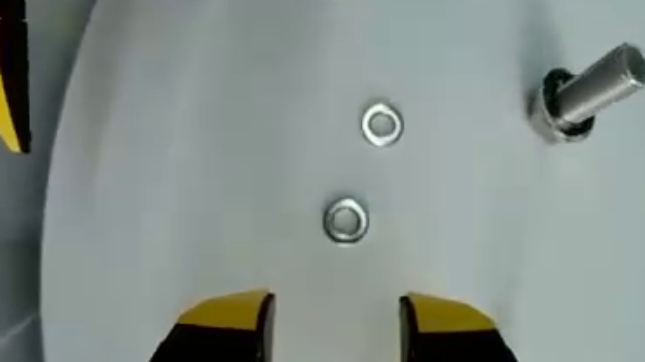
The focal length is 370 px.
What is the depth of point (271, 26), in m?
0.176
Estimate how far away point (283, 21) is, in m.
0.177
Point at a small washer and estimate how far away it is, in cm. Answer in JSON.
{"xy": [382, 122], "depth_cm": 16.3}
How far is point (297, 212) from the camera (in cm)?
15.4
